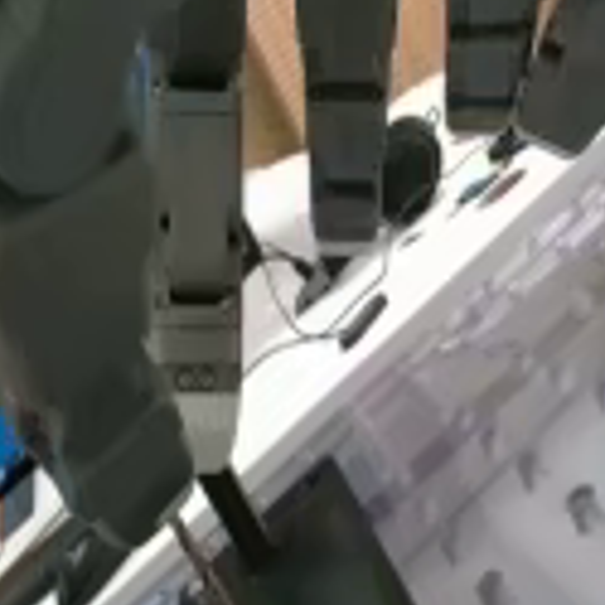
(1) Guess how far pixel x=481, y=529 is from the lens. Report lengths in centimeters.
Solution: 16.1 cm
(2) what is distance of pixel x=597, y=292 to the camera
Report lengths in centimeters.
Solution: 21.8 cm
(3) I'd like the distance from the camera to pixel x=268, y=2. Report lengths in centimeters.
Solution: 251.1 cm
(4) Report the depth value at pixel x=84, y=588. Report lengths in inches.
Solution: 23.0 in
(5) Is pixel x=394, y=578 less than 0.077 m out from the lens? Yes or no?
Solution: no
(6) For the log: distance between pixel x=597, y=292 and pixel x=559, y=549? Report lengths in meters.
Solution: 0.100 m
